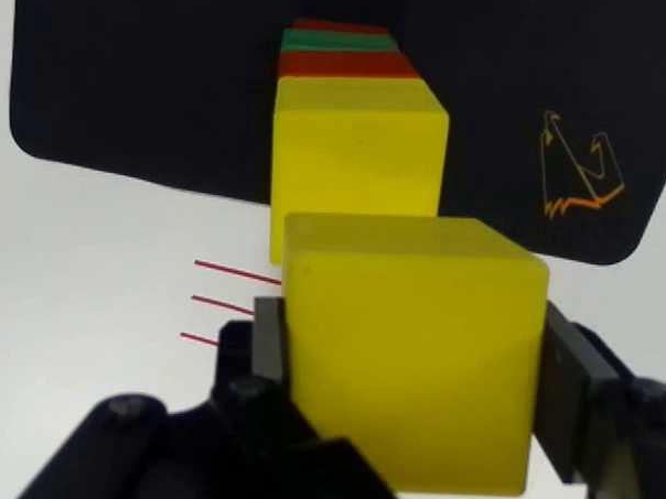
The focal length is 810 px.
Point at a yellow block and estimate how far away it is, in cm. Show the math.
Pixel: (358, 127)
Endpoints: (273, 169), (443, 172)
Size in the image = sqrt((443 - 273)^2 + (172 - 169)^2) = 170 px
Physical size: about 4.7 cm
Distance = focal length * physical size / size in the image = 810 * 4.7 / 170 = 22.4 cm
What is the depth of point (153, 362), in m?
0.510
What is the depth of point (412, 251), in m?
0.159
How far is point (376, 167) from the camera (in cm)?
22.5
